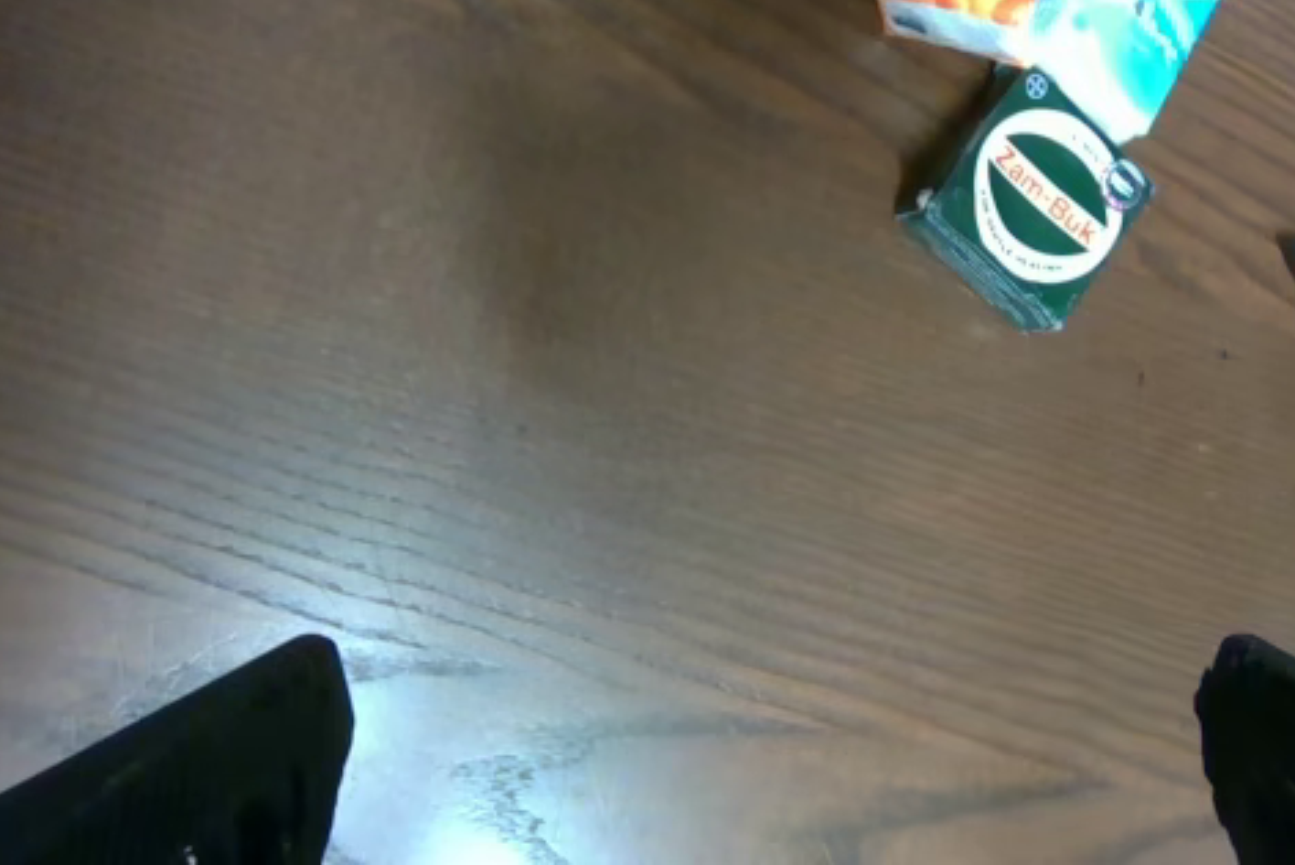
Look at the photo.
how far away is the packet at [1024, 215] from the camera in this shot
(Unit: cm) ~28.4 centimetres
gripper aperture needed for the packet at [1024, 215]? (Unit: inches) ~2.4 inches
